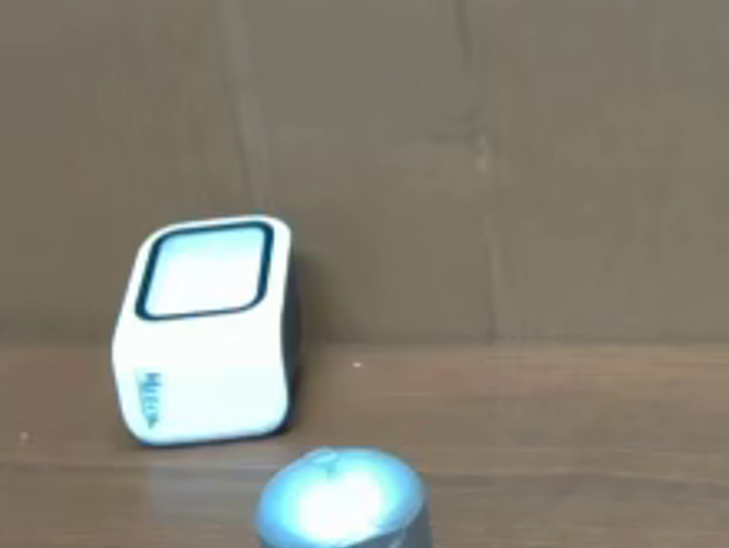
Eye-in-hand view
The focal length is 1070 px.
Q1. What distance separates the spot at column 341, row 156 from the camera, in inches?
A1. about 25.6 inches

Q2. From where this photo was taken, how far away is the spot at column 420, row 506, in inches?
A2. about 7.4 inches

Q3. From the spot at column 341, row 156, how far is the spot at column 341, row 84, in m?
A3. about 0.043 metres

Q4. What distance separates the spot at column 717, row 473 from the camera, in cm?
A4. about 47.2 centimetres

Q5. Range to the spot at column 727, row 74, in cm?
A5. about 55.7 centimetres

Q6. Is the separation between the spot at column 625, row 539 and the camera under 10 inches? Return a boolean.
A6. false

